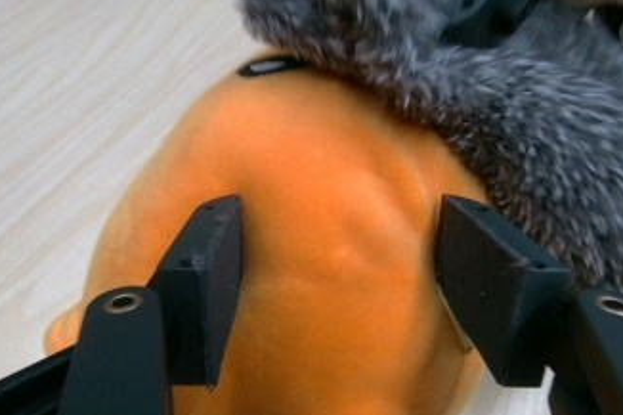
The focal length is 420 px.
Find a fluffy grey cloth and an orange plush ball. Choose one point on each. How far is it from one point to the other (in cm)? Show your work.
Fluffy grey cloth: pixel (589, 163), depth ≈ 10.0 cm
Orange plush ball: pixel (346, 356), depth ≈ 10.0 cm
Offset across the image ≈ 7.5 cm
Depth offset = 10.0 - 10.0 = 0.0 cm
Total distance = √(offset across the image² + depth offset²) = √(7.5² + 0.0²) = 7.5 cm
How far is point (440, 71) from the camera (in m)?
0.10
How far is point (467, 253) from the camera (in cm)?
8.1
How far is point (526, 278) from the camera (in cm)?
6.5
